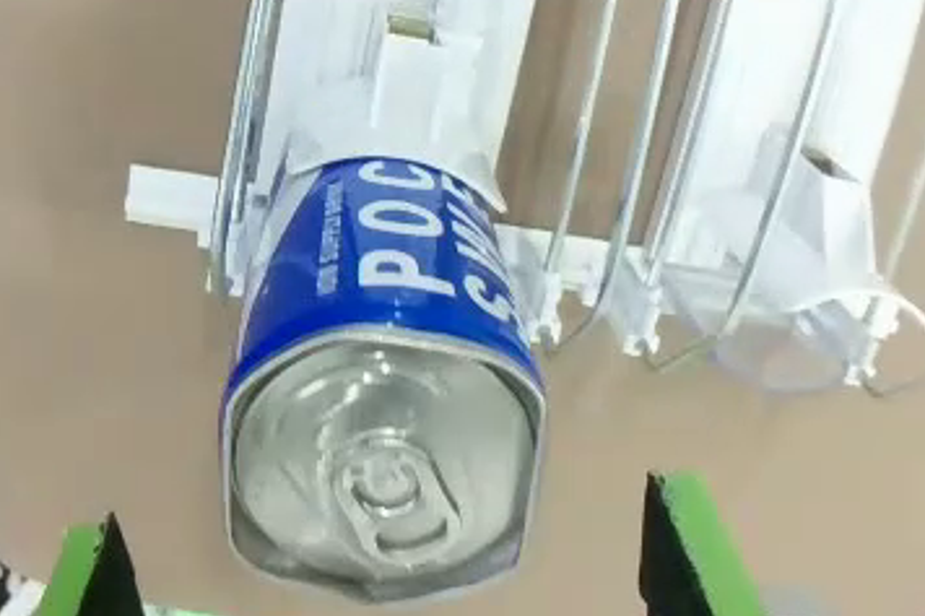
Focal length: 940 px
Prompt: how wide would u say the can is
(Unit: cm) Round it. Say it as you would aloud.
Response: four centimetres

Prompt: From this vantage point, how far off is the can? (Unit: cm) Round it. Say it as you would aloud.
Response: thirteen centimetres

